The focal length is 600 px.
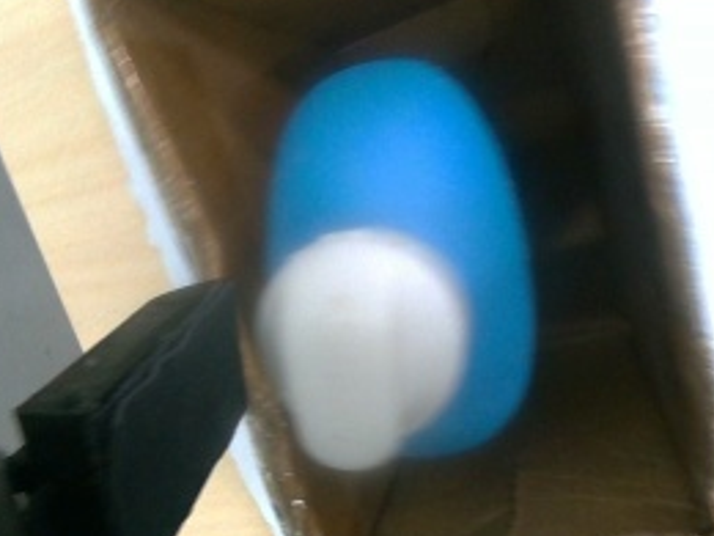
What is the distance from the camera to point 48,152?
1.156 ft

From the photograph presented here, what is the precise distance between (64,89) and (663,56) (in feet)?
0.98

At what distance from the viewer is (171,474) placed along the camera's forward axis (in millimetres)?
77

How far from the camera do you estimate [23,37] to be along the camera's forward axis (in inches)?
13.46

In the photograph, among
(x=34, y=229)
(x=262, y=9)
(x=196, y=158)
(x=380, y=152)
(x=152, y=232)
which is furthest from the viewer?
(x=34, y=229)

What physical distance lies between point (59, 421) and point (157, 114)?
0.08m

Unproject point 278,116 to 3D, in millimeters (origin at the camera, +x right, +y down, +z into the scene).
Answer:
(-23, -45, 184)

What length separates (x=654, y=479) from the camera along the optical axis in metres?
0.13

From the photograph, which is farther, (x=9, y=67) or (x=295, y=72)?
(x=9, y=67)

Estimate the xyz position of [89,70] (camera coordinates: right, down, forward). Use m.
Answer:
(-0.137, -0.103, 0.332)

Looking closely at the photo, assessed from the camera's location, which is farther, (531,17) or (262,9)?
(531,17)

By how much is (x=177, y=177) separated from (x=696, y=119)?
0.707 ft

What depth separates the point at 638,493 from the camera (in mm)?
129

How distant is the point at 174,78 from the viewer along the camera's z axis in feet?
0.45

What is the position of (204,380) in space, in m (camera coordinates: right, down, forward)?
(-0.021, 0.016, 0.086)

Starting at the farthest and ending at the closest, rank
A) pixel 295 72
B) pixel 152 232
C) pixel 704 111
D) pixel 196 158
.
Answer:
pixel 152 232, pixel 704 111, pixel 295 72, pixel 196 158

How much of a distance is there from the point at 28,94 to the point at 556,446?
331 millimetres

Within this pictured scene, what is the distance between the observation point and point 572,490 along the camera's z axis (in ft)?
0.45

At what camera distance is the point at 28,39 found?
341 millimetres

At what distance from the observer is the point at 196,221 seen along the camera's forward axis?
131 millimetres

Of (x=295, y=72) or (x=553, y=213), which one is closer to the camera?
(x=295, y=72)
